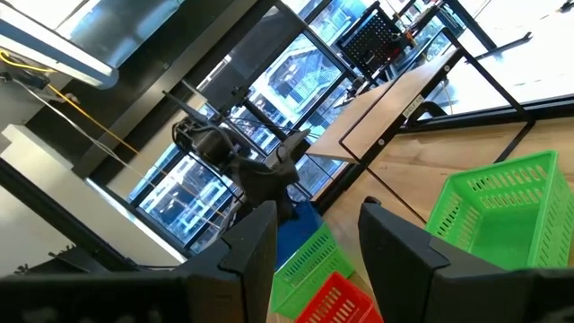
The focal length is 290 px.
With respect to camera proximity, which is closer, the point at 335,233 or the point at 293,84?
the point at 335,233

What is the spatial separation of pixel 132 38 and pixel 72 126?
50.41 inches

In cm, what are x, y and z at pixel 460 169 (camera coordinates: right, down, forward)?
(25.9, 1.0, 44.9)

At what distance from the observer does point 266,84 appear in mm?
3371

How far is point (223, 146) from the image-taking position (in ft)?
1.894

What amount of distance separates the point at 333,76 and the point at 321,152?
300.1 cm

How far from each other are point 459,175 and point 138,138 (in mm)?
3510

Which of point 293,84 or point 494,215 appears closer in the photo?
point 494,215

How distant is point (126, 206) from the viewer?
3.274m

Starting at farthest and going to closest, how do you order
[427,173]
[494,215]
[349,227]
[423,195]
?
[349,227], [427,173], [423,195], [494,215]

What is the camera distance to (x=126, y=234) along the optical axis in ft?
10.245

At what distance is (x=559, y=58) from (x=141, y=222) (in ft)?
13.172

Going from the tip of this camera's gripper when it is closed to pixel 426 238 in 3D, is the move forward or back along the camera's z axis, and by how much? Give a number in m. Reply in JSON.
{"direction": "back", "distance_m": 0.035}

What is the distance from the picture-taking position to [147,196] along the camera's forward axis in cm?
334.2

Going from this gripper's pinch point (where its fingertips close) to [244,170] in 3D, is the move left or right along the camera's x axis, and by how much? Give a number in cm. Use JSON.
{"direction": "left", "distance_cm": 10.3}

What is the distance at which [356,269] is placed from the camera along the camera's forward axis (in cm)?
47.0

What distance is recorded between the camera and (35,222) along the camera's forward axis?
2607 mm

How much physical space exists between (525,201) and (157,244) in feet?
11.354

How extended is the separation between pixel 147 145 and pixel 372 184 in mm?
3193

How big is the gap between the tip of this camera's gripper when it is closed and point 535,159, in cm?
27.2

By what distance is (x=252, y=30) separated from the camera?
3219 mm

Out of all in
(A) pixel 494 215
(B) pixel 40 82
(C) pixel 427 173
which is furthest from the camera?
(B) pixel 40 82

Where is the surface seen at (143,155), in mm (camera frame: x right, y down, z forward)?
(-1699, -77, 3281)

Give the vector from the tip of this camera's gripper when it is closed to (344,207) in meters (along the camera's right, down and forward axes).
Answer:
(0.115, 0.091, 0.594)

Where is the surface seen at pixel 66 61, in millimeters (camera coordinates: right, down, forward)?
(-1543, -688, 1963)

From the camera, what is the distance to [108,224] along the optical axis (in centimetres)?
309.3

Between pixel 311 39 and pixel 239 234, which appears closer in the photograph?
pixel 239 234
